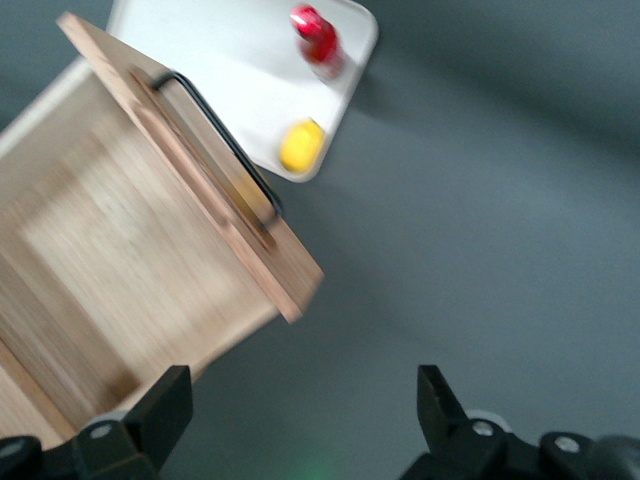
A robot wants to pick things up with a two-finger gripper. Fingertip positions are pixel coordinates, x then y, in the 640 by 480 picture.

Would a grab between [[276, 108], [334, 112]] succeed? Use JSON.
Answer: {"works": false, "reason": "misses"}

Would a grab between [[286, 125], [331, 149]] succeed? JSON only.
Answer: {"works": true}

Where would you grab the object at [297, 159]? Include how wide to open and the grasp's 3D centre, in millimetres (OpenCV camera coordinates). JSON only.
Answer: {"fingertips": [[283, 136], [325, 158]], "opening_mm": 73, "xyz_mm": [-31, -142, 588]}

